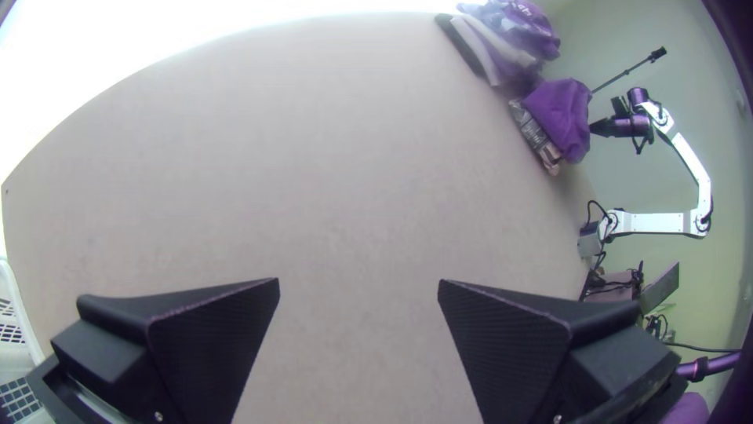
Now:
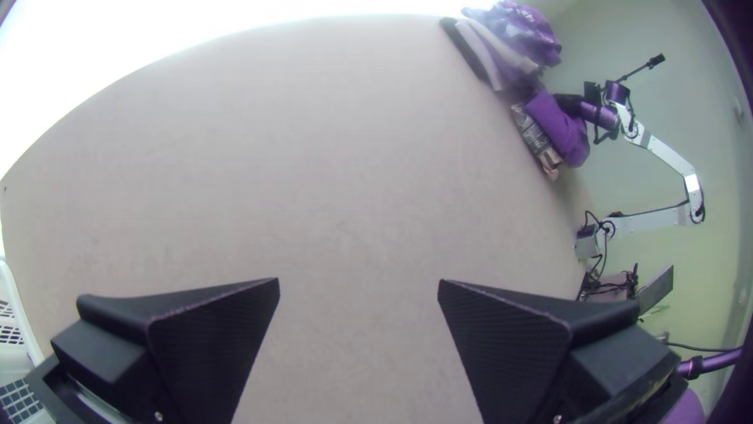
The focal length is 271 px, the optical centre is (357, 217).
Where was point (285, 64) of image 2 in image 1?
[275, 65]
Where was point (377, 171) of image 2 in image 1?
[367, 169]
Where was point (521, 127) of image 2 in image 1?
[519, 122]
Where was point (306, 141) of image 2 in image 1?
[294, 141]
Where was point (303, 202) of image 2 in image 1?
[291, 201]
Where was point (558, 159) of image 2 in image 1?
[558, 155]
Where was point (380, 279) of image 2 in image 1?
[370, 278]
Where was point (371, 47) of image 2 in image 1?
[363, 45]
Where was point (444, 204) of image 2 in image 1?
[437, 202]
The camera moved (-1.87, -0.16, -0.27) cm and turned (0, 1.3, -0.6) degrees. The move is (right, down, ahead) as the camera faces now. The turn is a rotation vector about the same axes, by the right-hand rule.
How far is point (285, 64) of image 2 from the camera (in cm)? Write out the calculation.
In image 1: (275, 65)
Lens distortion: too large to triangulate
Estimated depth ~ 30.5 cm
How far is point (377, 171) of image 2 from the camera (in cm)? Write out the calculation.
In image 1: (367, 169)
Lens distortion: small
Without the rotation = (367, 169) rotated by (0, -1.3, 0.6) degrees = (361, 169)
Disparity in x = 361 - 377 = -16 px
Pixels from centre = 361 - 357 = 4 px
Depth = (focal length * move right - pixels from centre * move ahead) / disparity = (271 * (-1.87) - 4 * (-0.27)) / (-16) = (-506.77 - (-1.08)) / (-16) = -505.69 / (-16) = 31.6 cm
